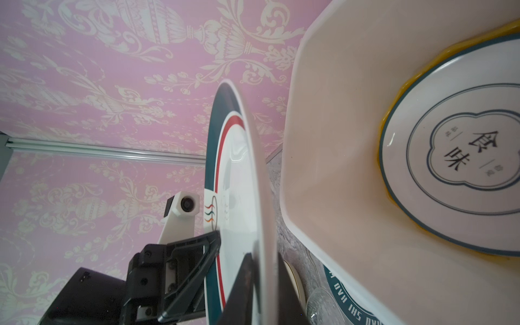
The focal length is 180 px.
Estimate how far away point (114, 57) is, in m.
0.360
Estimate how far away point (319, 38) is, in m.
0.211
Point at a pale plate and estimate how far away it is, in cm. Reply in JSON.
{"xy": [450, 143], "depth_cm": 19.6}
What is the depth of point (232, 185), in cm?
16.2
